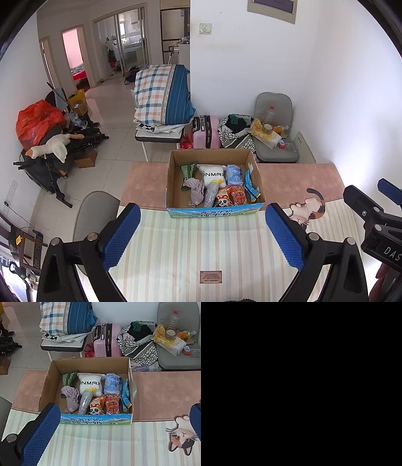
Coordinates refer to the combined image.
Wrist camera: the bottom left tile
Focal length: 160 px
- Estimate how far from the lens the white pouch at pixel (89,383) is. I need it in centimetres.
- 59.7 centimetres
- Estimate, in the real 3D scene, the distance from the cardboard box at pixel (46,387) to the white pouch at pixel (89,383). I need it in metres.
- 0.167 metres
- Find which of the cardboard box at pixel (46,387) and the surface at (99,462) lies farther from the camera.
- The cardboard box at pixel (46,387)
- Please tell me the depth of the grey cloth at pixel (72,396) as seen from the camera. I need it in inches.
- 22.3 inches
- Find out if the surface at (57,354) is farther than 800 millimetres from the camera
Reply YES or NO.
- YES
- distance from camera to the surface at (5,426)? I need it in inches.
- 23.4 inches
